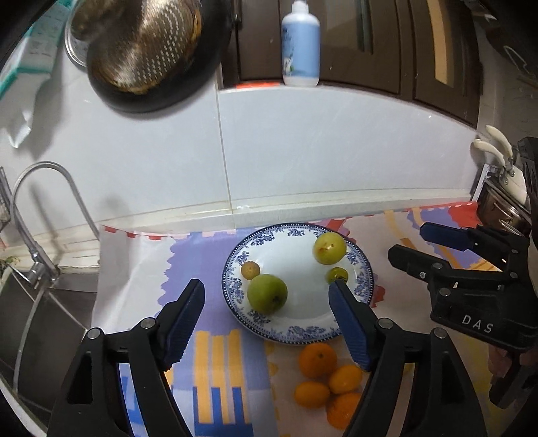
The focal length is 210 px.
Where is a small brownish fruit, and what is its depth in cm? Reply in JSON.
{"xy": [250, 270], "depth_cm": 28.1}
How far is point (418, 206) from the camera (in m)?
0.394
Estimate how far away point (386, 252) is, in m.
0.318
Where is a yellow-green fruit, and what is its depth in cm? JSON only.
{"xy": [330, 248], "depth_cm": 28.0}
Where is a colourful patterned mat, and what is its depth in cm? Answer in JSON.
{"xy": [208, 255], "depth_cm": 33.2}
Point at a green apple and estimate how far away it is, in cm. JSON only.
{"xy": [267, 293], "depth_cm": 22.6}
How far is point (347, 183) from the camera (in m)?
0.360
